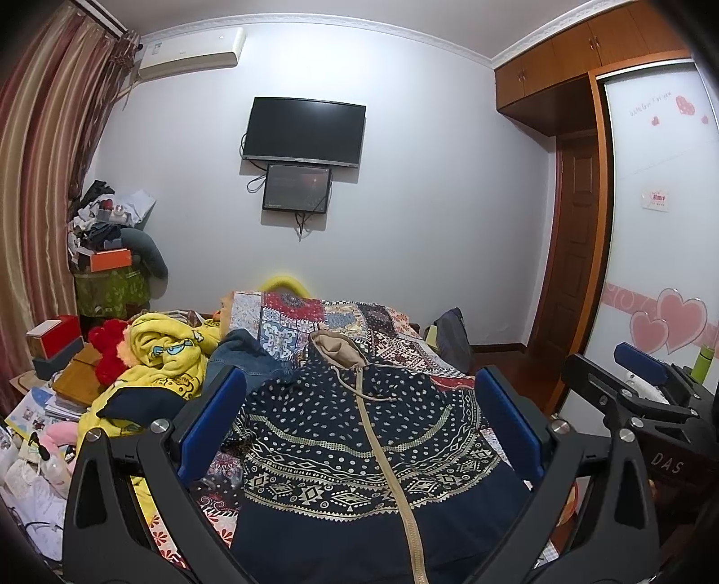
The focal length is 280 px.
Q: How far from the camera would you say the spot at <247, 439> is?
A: about 404 mm
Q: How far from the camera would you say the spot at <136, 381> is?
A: about 488 mm
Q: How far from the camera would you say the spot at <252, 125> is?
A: about 1359 mm
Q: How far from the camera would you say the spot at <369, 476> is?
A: about 327 mm
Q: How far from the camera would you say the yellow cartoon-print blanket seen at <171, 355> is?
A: about 544 mm
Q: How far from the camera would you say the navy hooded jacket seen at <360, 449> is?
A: about 397 mm
